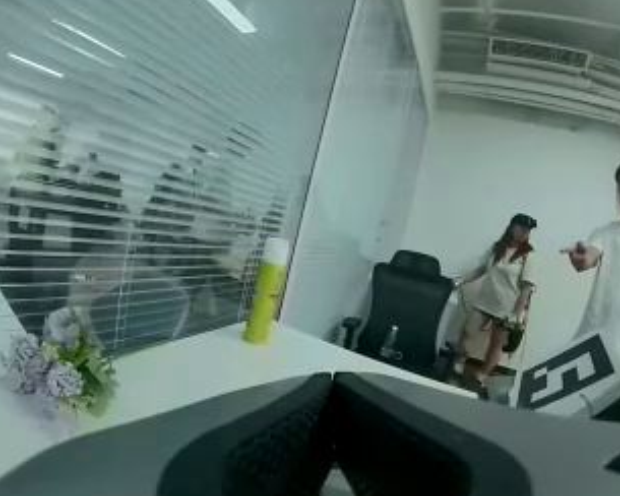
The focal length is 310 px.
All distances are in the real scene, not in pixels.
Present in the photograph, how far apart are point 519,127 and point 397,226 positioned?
1842 mm

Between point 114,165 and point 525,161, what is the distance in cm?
343.0

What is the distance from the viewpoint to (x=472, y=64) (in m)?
2.702

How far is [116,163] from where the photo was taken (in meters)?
0.412

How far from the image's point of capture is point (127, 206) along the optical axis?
447mm

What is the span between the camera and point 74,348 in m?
0.329

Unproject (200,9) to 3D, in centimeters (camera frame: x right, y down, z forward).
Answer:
(-19.8, -41.9, 43.8)

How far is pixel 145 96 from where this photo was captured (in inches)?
16.43

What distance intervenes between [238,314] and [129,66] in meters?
0.599

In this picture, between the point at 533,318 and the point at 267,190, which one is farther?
the point at 533,318

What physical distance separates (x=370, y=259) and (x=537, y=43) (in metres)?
2.410

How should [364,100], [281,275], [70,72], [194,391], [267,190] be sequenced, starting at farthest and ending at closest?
[364,100]
[267,190]
[281,275]
[194,391]
[70,72]

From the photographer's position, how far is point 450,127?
2.930m

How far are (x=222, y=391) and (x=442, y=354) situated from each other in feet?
5.381

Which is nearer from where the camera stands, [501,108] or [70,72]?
[70,72]

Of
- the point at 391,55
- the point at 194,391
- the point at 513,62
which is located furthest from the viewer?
the point at 513,62

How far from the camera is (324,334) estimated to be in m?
1.425

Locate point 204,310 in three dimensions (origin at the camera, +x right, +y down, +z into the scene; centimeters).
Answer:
(-23.6, 14.0, 66.4)

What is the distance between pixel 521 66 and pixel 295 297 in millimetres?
2908

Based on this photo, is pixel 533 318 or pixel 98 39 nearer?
pixel 98 39

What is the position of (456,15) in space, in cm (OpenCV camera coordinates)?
(143.3, -228.7, 235.9)

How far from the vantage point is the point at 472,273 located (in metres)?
2.680

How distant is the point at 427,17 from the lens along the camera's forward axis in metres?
1.916
